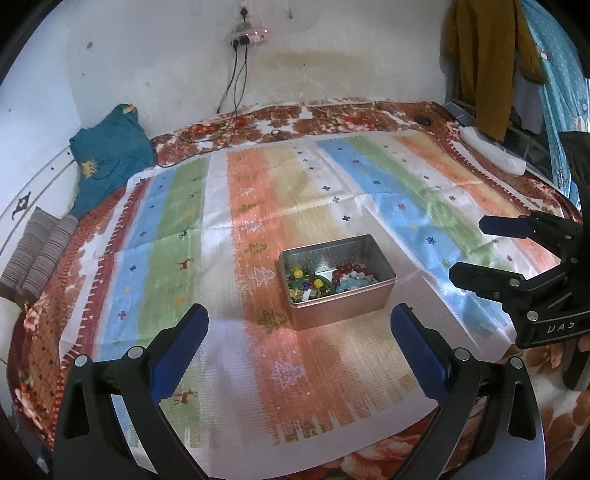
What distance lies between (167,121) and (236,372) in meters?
1.130

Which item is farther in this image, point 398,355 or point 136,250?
point 136,250

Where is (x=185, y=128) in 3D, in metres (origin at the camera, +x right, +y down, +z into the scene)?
(-0.538, -0.542, 0.874)

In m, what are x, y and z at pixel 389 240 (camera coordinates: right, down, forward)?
(0.166, -0.005, 0.393)

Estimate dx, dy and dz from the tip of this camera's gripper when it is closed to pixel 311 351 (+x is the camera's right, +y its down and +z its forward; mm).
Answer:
(16, 104, 138)

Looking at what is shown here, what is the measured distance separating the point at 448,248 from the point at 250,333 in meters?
0.390

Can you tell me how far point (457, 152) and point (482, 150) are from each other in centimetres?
19.1

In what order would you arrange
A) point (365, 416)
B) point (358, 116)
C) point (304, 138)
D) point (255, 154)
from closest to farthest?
point (365, 416), point (255, 154), point (304, 138), point (358, 116)

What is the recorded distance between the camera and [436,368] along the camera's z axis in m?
0.060

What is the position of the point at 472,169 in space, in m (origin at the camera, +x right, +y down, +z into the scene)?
(0.672, -0.288, 0.655)

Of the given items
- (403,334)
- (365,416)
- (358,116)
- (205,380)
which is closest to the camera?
(403,334)

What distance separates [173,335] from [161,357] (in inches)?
0.59

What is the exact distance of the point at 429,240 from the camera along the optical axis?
0.397 metres

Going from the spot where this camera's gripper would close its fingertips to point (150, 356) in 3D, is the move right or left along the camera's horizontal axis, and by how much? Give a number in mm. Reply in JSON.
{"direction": "left", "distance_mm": 56}

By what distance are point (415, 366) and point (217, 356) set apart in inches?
10.14

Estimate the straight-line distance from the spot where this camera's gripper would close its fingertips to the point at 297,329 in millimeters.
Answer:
178

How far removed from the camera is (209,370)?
24.1 cm

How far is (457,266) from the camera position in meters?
0.119

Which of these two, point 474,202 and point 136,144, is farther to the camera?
point 136,144

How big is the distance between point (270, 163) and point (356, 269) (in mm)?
433

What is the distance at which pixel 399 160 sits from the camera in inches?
25.91

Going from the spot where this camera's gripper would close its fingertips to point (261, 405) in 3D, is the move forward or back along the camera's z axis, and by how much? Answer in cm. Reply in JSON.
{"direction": "forward", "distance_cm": 8.0}

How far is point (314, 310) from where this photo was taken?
26.5cm

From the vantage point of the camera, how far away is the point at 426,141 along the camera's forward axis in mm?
781

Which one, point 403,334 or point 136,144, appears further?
point 136,144

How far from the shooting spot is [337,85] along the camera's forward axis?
3.037 ft

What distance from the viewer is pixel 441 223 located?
43.3cm
